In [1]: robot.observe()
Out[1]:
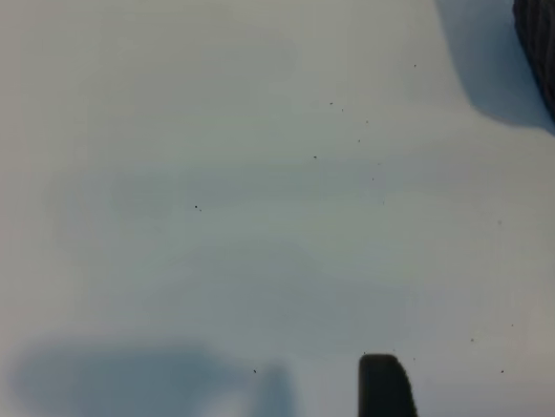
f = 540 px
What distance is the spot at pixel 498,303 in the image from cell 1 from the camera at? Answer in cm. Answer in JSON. {"estimate_cm": 33}
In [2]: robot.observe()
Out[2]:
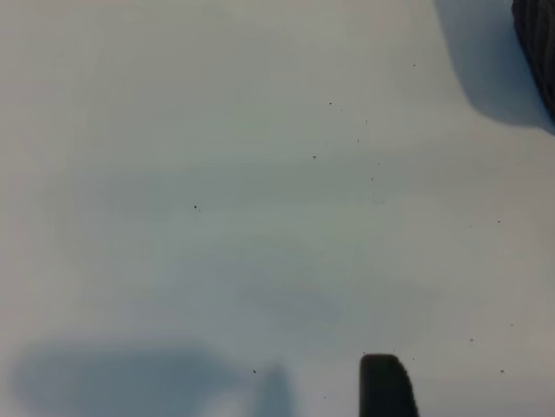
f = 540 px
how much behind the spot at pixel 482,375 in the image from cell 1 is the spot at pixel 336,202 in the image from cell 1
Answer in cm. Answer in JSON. {"estimate_cm": 6}
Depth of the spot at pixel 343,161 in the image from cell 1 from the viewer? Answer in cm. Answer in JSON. {"estimate_cm": 38}
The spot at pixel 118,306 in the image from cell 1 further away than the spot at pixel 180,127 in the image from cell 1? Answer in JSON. {"estimate": false}
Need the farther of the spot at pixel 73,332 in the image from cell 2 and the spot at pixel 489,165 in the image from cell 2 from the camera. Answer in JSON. {"estimate": "spot at pixel 489,165 in the image from cell 2"}
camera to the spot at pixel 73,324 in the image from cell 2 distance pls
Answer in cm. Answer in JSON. {"estimate_cm": 33}
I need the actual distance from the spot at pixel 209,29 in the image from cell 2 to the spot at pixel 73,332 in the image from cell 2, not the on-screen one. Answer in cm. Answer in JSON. {"estimate_cm": 26}
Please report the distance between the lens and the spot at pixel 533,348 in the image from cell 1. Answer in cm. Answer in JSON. {"estimate_cm": 32}
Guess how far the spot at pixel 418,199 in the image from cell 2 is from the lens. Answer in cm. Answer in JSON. {"estimate_cm": 37}
